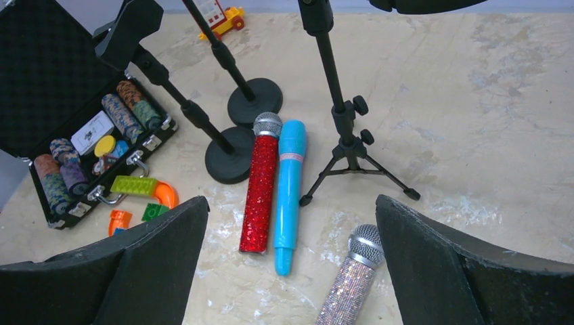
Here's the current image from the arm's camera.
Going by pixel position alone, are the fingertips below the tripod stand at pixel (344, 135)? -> Yes.
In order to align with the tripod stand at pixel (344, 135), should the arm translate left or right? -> Right.
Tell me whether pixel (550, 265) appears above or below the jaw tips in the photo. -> Below.
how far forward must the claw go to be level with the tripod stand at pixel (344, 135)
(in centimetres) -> 17 centimetres.
